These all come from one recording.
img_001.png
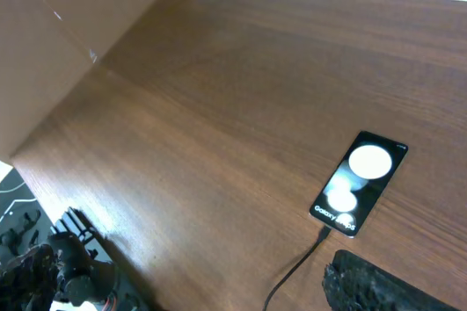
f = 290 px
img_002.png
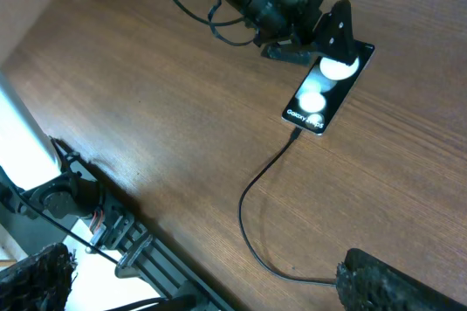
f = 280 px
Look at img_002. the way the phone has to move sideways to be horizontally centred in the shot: left.
